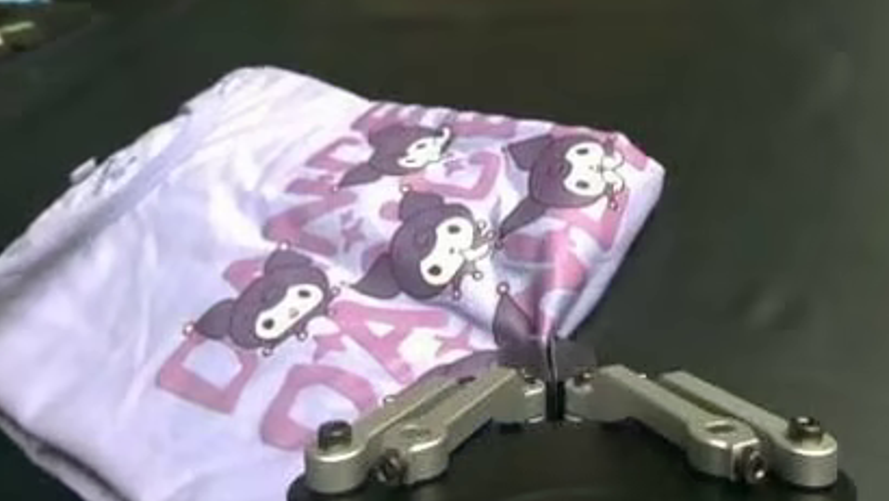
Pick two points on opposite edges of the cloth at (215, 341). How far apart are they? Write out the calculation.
True span ≈ 20.6 cm
Edges: (59, 473), (484, 116)
Span in pixels = sqrt((484 - 59)^2 + (473 - 116)^2) = 555 px
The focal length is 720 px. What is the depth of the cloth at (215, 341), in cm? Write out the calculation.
Depth = focal length * true span / span in pixels = 720 * 20.6 / 555 = 26.7 cm
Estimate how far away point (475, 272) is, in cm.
24.4
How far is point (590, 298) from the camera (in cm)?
23.8
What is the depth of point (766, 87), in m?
0.32
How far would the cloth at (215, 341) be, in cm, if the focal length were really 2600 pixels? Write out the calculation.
Depth = focal length * true span / span in pixels = 2600 * 20.6 / 555 = 96.5 cm
